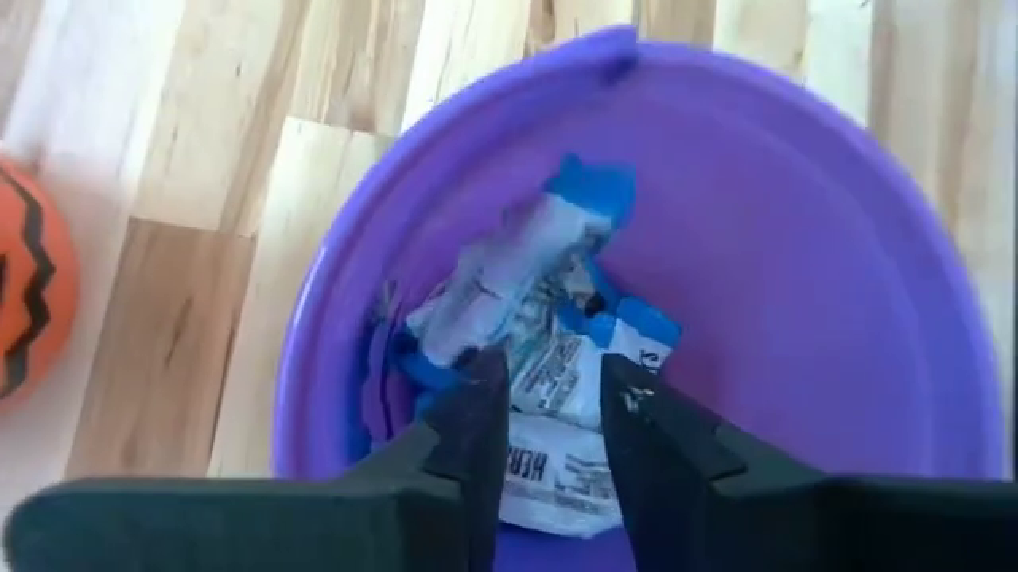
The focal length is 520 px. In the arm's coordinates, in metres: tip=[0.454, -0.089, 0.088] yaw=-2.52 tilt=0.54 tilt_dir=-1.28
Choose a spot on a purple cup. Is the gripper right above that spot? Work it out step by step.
Purple cup: pixel (885, 407)
Where the gripper would land: (493, 376)
Offset right in the image ≈ 0.099 m
Offset up in the image ≈ -0.008 m
Image right, in the arm's axes = (cos(yaw), sin(yaw)) = (cos(-2.52), sin(-2.52)) = (-0.813, -0.582)
Image up, in the arm's axes = (-sin(yaw), cos(yaw)) = (0.582, -0.813)
Move = offset right * image right + offset up * image up = 0.099 * (-0.813, -0.582) + (-0.008) * (0.582, -0.813) = (-0.085, -0.051) m
Goal = tip + move = (0.454, -0.089) + (-0.085, -0.051) = (0.369, -0.140) m
Length of the move = sqrt((-0.085)^2 + (-0.051)^2) = 0.099 m
Lined up (within 0.02 m)? 0.099 >= 0.02, so no
